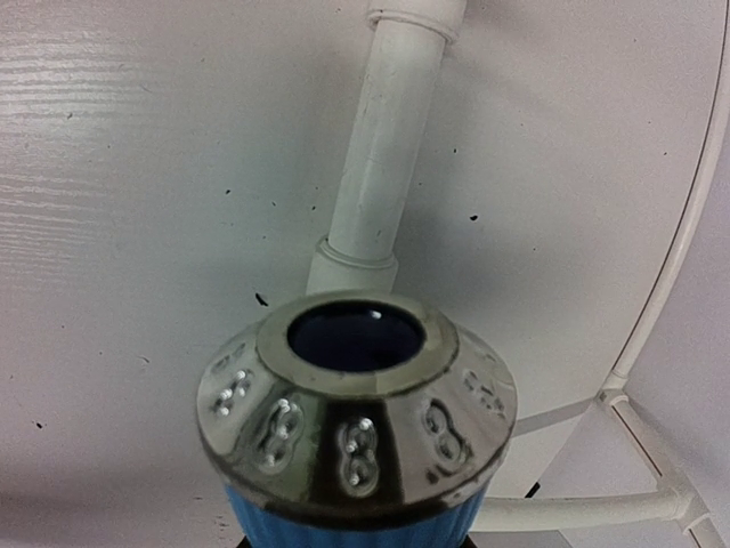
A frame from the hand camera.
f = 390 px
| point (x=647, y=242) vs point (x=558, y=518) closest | Point (x=558, y=518) |
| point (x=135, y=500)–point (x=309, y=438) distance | 20.7 centimeters |
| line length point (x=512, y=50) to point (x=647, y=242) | 25.1 centimeters |
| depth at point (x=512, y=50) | 15.8 centimeters |
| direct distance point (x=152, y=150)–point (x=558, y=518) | 30.9 centimeters |
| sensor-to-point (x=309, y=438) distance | 6.9 centimeters |
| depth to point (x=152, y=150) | 12.1 centimeters |
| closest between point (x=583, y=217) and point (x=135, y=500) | Point (x=135, y=500) |
